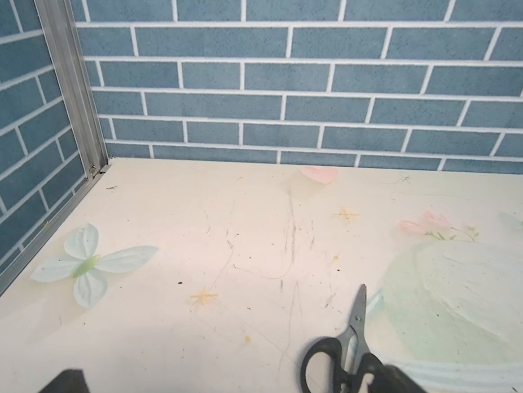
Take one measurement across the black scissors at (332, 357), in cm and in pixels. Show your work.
True span: about 5.3 cm
Edge pixels: (305, 355), (380, 361)
Span in pixels = sqrt((380 - 305)^2 + (361 - 355)^2) = 75 px
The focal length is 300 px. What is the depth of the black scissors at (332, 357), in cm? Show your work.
Depth = focal length * true span / span in pixels = 300 * 5.3 / 75 = 21.2 cm
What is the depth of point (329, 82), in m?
0.415
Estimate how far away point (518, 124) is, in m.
0.416
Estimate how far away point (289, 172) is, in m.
0.431
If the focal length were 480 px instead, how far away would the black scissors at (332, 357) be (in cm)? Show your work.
Depth = focal length * true span / span in pixels = 480 * 5.3 / 75 = 33.9 cm
